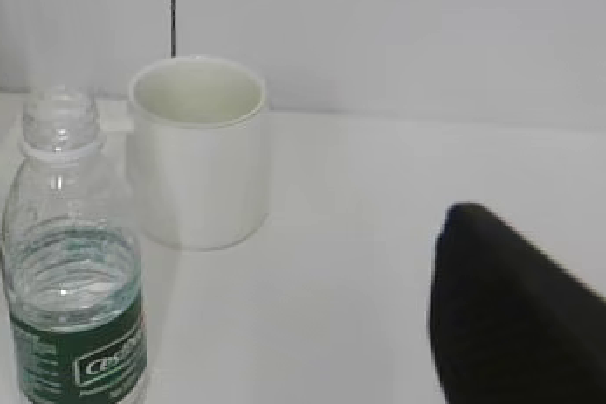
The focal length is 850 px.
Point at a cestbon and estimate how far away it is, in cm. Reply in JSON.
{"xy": [74, 278], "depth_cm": 33.3}
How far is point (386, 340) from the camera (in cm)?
43.2
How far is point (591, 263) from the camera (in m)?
0.48
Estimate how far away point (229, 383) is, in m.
0.41
